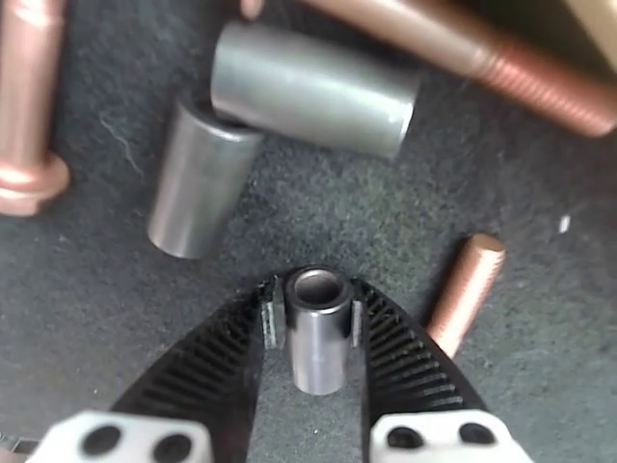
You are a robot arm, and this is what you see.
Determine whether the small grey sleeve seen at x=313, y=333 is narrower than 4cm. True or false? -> true
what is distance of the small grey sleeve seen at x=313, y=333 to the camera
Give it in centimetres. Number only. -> 11.8
